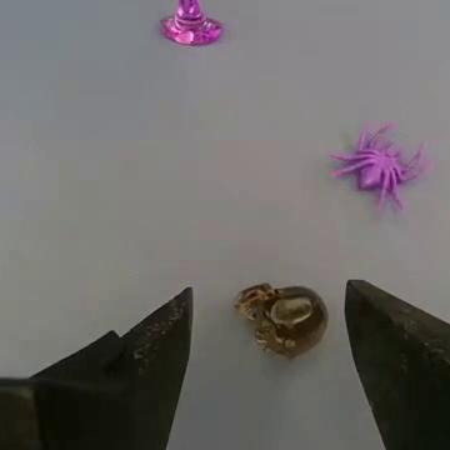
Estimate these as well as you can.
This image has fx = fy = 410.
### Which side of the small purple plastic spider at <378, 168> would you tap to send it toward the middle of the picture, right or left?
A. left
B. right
B

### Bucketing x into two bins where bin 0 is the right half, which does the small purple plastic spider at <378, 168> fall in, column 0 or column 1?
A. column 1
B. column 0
B

